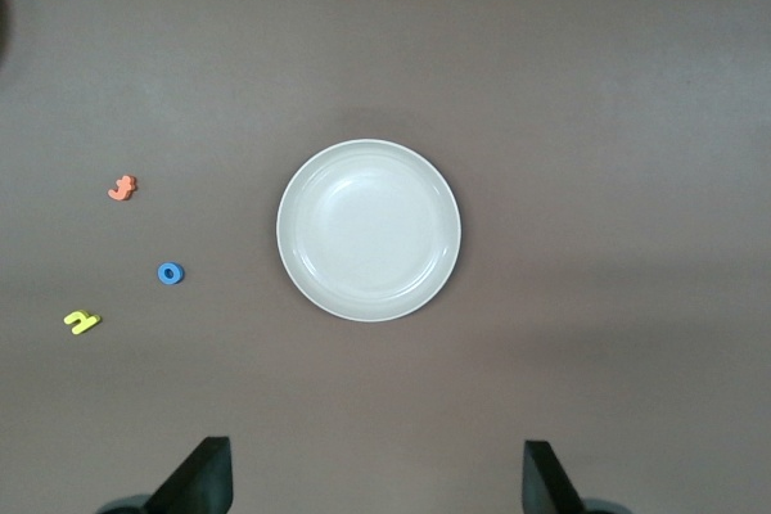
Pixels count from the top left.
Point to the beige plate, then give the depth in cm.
(369, 230), 55.4 cm
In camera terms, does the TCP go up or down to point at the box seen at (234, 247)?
box not visible
